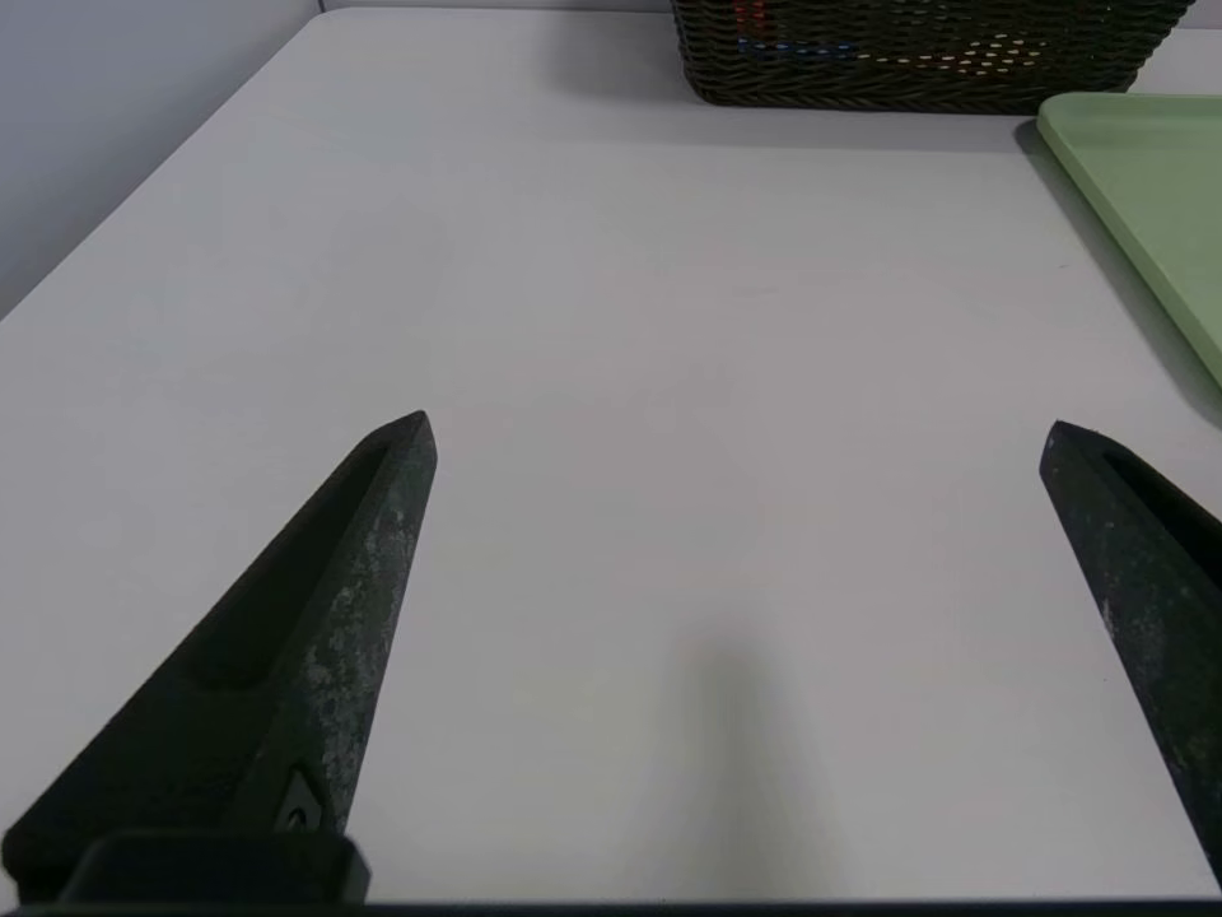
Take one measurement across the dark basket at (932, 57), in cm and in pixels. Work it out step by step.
Physical size ≈ 23.7 cm
Edge pixels: (681, 57), (1148, 57)
Size in pixels = 1148 − 681 = 467 px
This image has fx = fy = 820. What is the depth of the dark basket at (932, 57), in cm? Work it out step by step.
Distance from the camera = focal length × physical size ÷ size in pixels = 820 × 23.7 ÷ 467 = 41.6 cm
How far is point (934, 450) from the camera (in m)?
0.251
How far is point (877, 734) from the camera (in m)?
0.186
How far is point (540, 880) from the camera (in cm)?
16.2
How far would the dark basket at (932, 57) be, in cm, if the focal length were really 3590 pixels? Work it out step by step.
Distance from the camera = focal length × physical size ÷ size in pixels = 3590 × 23.7 ÷ 467 = 182.2 cm
